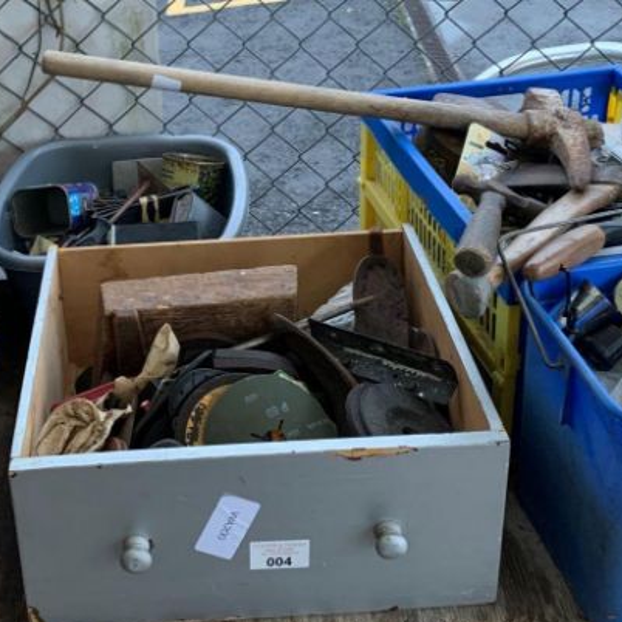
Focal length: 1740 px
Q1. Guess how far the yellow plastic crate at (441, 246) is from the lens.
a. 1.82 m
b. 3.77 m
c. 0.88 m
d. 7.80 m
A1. a

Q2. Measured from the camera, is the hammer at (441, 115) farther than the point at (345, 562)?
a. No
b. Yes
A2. b

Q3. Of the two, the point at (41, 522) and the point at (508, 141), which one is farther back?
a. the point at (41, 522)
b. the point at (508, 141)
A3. b

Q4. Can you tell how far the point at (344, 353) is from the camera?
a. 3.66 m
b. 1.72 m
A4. b

